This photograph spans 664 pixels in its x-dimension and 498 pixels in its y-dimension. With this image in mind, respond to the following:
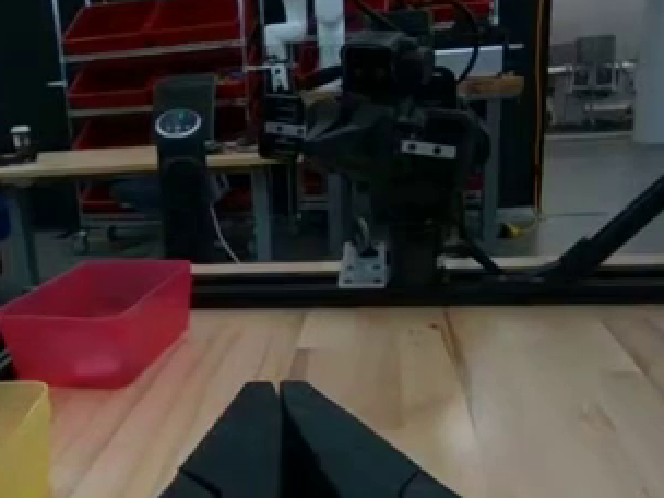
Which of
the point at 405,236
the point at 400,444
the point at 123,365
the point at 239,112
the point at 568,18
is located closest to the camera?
the point at 400,444

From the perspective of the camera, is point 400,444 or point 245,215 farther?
point 245,215

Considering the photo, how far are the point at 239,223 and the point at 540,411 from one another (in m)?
3.23

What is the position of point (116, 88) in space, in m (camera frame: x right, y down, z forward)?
(-1.245, -0.929, 4.004)

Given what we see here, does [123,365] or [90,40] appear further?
[90,40]

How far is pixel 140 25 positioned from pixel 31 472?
389.8 cm

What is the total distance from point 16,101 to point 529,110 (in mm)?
2958

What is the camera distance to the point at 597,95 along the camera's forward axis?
197.27 inches

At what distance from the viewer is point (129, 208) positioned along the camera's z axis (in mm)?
4071

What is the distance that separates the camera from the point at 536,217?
396.1 centimetres

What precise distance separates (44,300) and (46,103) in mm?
3969

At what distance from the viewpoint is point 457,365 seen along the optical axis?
612 mm

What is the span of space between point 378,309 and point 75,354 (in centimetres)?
32.4

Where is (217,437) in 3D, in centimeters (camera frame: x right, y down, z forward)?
(-1.4, 2.2, 8.1)

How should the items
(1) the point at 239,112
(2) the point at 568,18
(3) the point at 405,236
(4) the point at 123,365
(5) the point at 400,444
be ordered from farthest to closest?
(2) the point at 568,18 → (1) the point at 239,112 → (3) the point at 405,236 → (4) the point at 123,365 → (5) the point at 400,444

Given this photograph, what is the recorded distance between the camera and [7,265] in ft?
11.38

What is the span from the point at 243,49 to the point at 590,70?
2.43m

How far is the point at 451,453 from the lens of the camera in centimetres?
47.3

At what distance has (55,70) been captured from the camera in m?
4.20

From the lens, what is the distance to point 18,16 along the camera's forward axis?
413.6 centimetres

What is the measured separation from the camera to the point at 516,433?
0.50 meters

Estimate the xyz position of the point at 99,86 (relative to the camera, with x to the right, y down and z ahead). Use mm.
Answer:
(-1354, -949, 4015)

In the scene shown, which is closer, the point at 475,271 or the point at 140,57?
the point at 475,271
